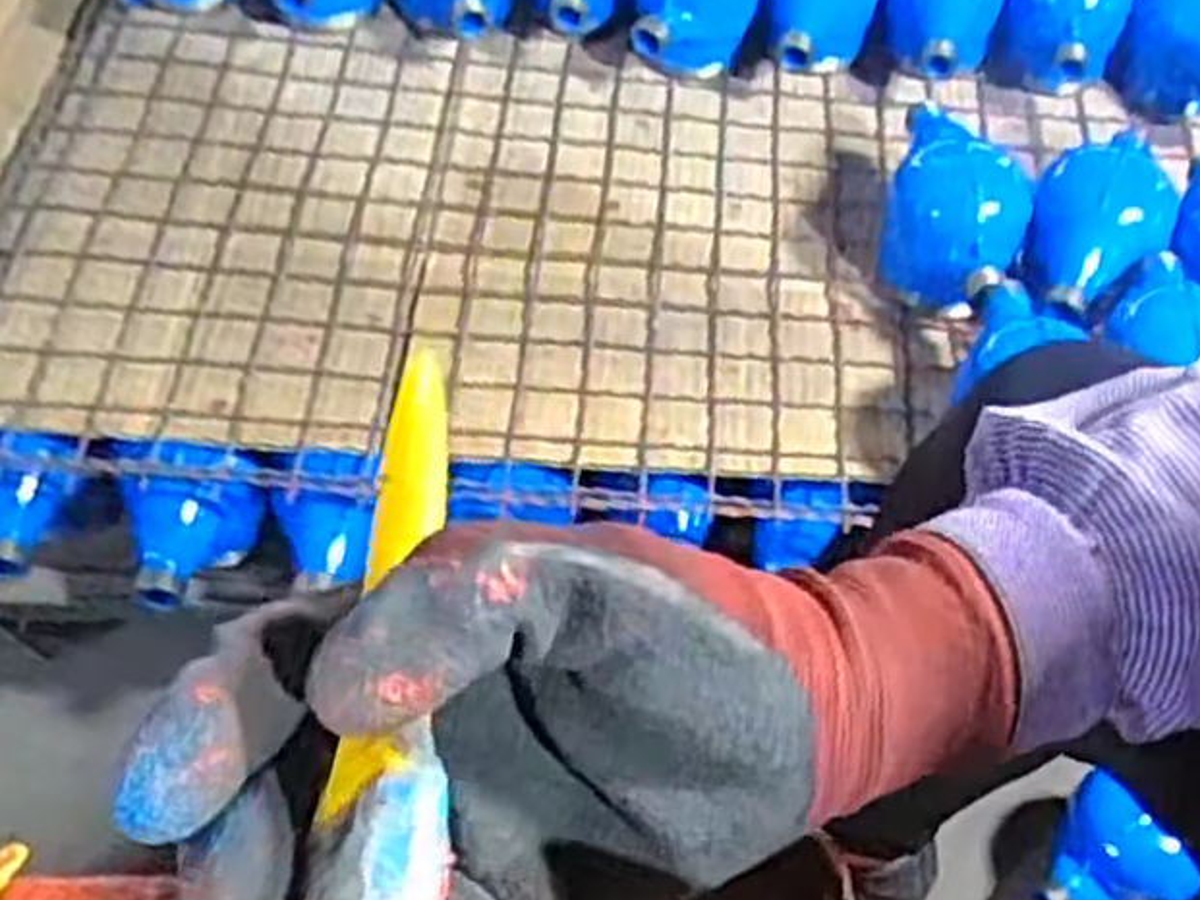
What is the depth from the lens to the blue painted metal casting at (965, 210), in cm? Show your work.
Edges: (978, 134), (923, 310)
True span parallel to the image plane ≈ 11.2 cm
Apparent span = √((978 − 923)² + (310 − 134)²) = 184 px
Focal length ≈ 1370 px
Depth = focal length × true span / apparent span = 1370 × 11.2 / 184 = 83.4 cm
